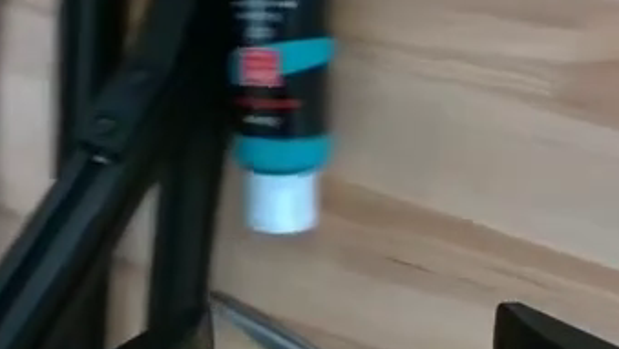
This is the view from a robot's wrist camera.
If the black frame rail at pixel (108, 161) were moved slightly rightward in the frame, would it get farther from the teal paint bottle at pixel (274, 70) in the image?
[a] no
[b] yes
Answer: a
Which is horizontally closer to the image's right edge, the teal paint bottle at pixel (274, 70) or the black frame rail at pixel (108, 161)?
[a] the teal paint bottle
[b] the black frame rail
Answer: a
